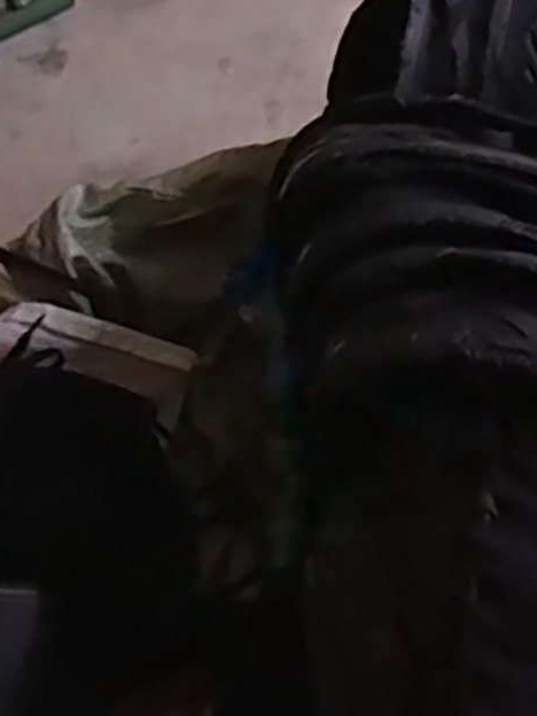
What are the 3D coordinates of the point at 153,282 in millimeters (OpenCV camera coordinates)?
(-91, -62, 762)

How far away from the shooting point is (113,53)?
38.17 inches

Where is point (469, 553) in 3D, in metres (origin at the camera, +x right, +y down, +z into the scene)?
(0.070, 0.067, 0.301)

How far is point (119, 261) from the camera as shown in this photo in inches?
29.93

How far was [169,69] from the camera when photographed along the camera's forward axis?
37.54 inches

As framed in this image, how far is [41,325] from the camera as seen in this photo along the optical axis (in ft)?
2.456

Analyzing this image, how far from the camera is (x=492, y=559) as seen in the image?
297 millimetres

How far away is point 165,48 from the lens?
96.8 centimetres

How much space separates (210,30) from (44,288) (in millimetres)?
382

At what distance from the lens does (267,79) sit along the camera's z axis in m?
0.941

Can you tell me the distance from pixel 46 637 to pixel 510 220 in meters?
0.476

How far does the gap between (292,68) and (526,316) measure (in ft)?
2.240

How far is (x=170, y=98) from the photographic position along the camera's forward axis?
94.0cm

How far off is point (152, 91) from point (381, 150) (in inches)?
22.81

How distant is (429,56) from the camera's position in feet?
1.710

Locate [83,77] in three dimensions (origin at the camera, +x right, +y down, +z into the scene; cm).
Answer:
(-18.3, -28.6, 95.2)
